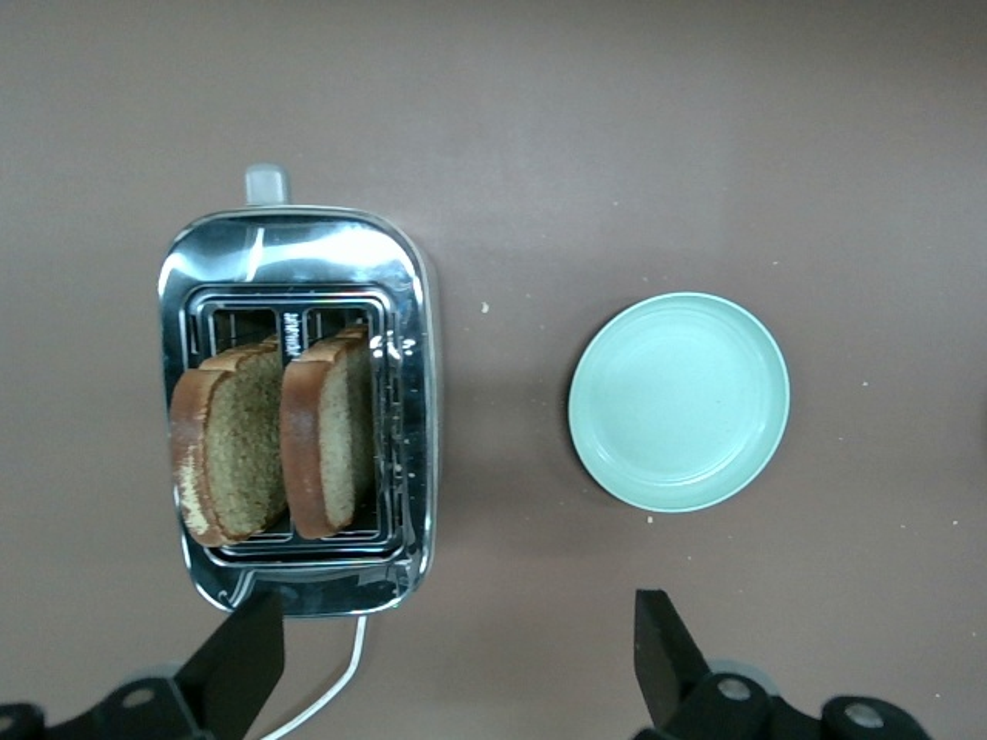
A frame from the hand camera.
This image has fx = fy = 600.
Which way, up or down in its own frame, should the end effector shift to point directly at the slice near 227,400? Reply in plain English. To aim directly at the slice near 227,400, the end effector must shift, in its own frame, up.
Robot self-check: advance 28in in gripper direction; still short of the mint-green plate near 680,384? No
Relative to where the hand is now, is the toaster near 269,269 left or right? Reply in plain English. The side of the gripper that the toaster near 269,269 is on is the left.
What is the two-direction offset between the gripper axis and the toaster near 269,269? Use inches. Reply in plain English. The in-plane displacement from the gripper axis to the toaster near 269,269 amounts to 4.6in to the left and 4.2in up.
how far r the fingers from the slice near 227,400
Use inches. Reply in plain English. From the fingertips, the distance to the slice near 227,400 comes to 8.3in.
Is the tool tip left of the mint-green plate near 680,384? Yes
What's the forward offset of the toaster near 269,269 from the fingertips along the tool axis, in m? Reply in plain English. The forward offset of the toaster near 269,269 from the gripper's fingertips along the gripper's pointing direction is 0.176m.
